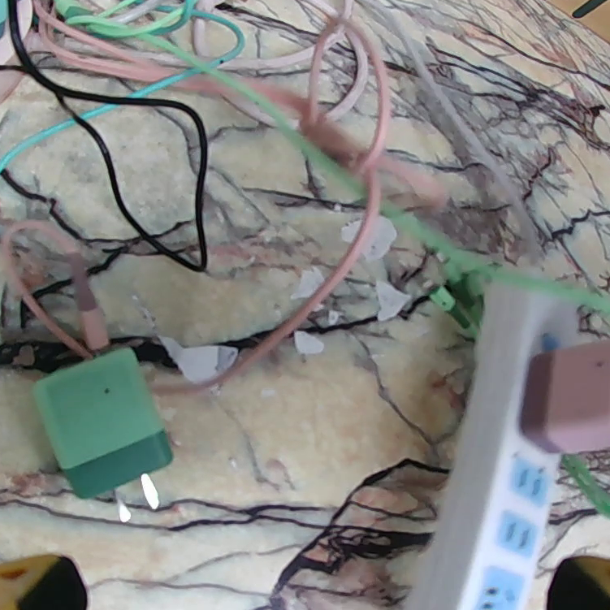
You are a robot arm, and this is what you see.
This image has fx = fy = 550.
If this image were rotated 180 degrees, on which side of the teal plug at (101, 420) would the white power strip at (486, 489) be, left or right? left
One person says the white power strip is left of the teal plug in the camera view; another says right. Which word did the correct person use: left or right? right
